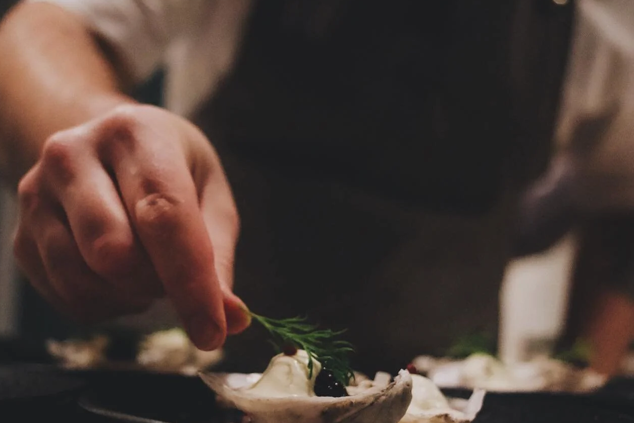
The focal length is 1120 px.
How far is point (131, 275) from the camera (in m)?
0.516
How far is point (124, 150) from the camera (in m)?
0.511
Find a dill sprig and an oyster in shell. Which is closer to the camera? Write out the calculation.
Dill sprig: pixel (311, 344), depth ≈ 49.1 cm
Oyster in shell: pixel (309, 410), depth ≈ 44.1 cm
Depths: 44.1 < 49.1
Answer: oyster in shell
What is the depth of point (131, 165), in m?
0.506
